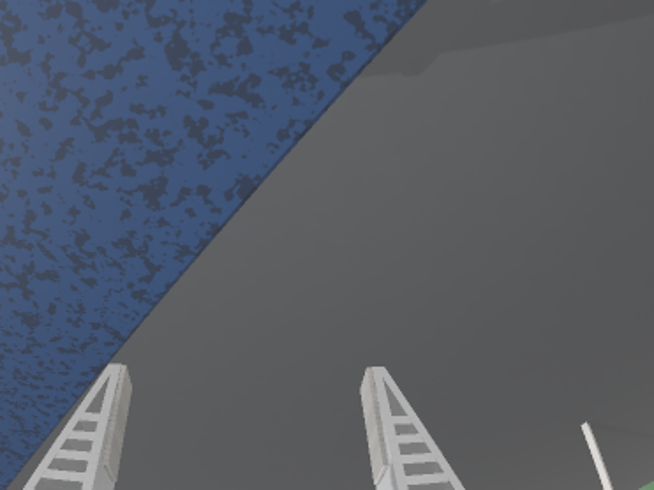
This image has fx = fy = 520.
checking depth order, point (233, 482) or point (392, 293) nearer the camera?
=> point (392, 293)
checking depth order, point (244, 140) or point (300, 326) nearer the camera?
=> point (244, 140)
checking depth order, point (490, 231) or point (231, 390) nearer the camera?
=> point (490, 231)
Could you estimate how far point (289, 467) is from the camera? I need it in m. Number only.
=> 2.06
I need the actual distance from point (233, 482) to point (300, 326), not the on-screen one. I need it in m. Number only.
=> 1.10
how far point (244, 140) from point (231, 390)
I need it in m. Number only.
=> 1.60
